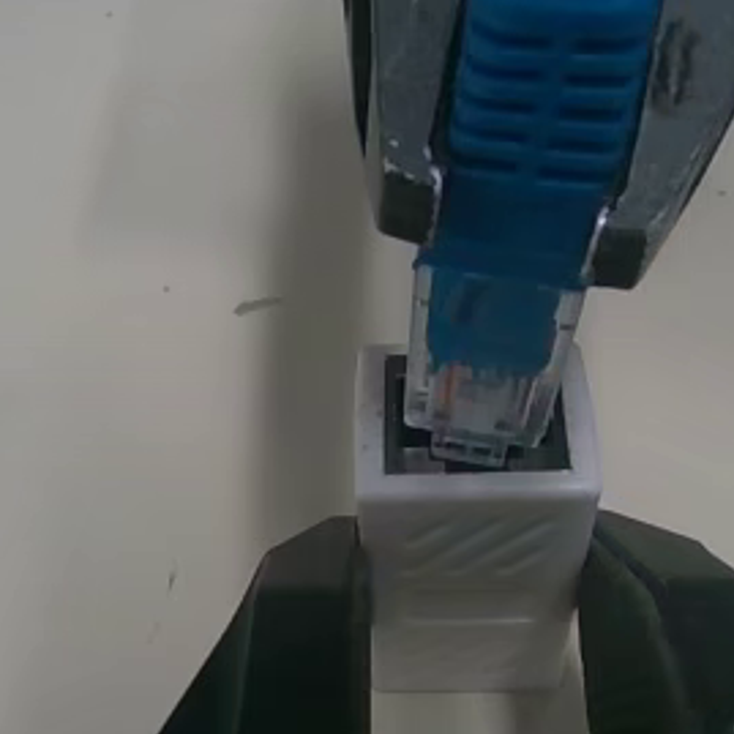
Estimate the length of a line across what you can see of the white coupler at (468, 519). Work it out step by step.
Physical size ≈ 2.0 cm
Edges: (356, 519), (596, 519)
Size in the image = 596 - 356 = 240 px
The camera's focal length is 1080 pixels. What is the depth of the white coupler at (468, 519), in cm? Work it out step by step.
Distance = focal length × physical size / size in the image = 1080 × 2.0 / 240 = 9.0 cm
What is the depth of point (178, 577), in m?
0.121
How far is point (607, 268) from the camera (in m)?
0.071
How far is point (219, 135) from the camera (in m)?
0.175
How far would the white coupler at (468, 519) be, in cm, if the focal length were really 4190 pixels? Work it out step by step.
Distance = focal length × physical size / size in the image = 4190 × 2.0 / 240 = 34.9 cm
